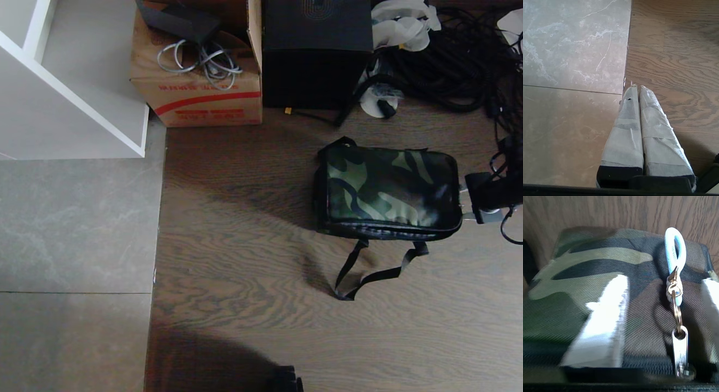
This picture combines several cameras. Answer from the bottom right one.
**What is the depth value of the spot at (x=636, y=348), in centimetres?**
approximately 10.7 cm

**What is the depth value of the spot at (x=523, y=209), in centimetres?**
approximately 23.3 cm

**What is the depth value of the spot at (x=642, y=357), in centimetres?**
approximately 10.4 cm

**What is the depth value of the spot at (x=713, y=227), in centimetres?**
approximately 19.8 cm

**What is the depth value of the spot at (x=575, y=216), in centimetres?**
approximately 22.5 cm

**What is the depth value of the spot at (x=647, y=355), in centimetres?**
approximately 10.5 cm

